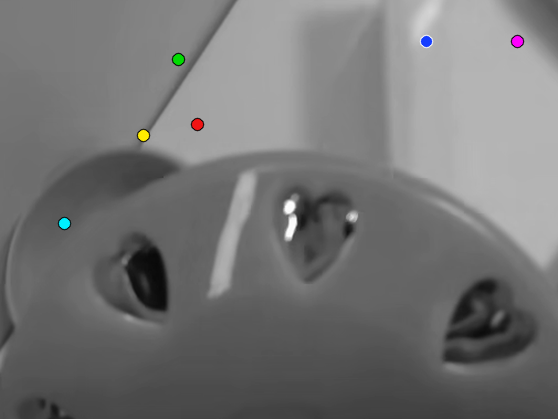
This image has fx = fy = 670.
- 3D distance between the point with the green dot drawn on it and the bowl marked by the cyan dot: 0.118 meters
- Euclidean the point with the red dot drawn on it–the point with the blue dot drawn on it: 0.140 meters
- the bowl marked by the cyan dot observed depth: 0.376 meters
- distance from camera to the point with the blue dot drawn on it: 0.384 meters
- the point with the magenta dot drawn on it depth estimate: 0.385 meters
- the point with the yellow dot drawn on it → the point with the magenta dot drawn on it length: 0.223 meters
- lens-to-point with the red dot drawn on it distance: 0.402 meters
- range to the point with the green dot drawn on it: 0.401 meters
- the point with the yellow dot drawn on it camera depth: 0.406 meters
